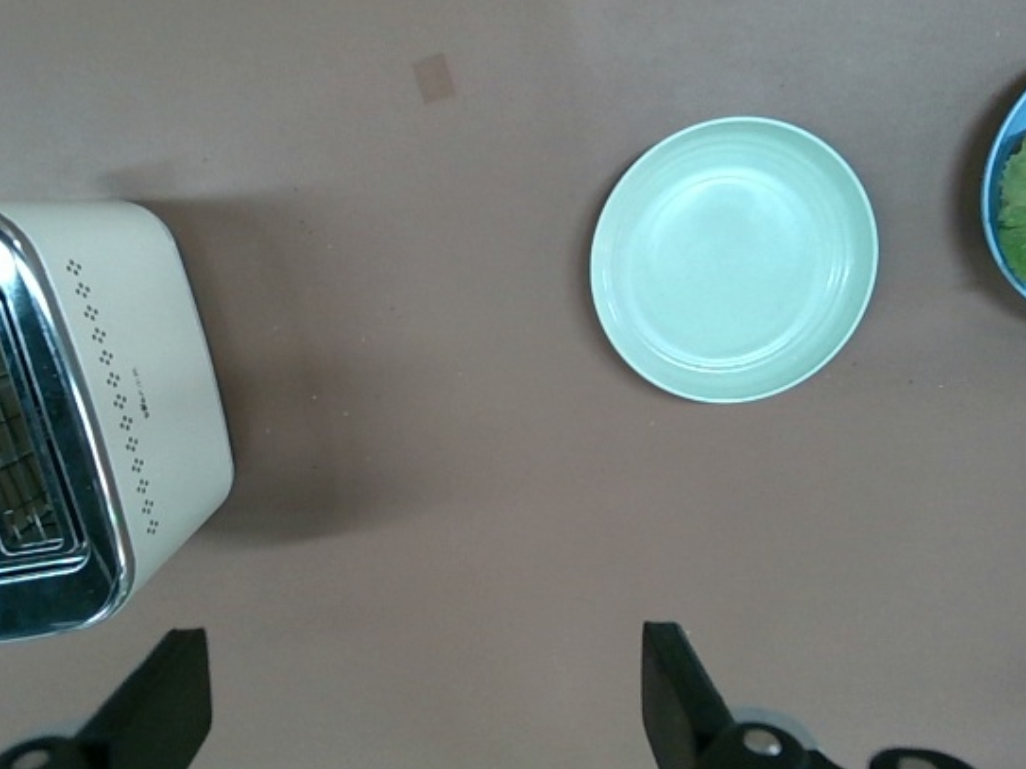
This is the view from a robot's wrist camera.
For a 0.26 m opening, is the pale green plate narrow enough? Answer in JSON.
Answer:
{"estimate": true}
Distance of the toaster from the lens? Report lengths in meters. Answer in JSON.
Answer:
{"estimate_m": 0.379}
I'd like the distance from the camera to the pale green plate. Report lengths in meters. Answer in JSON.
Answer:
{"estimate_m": 0.521}
